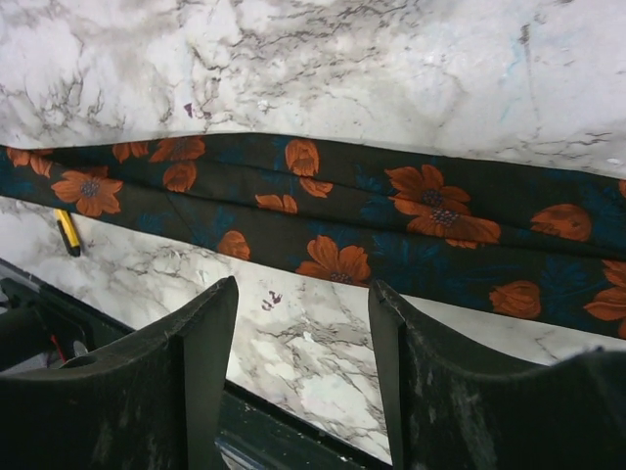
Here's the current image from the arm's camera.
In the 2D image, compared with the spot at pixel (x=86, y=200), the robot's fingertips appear lower.
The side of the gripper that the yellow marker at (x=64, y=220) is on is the left.
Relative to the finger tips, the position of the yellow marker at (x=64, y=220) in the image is higher.
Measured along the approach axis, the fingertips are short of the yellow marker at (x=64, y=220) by 6.6 in.
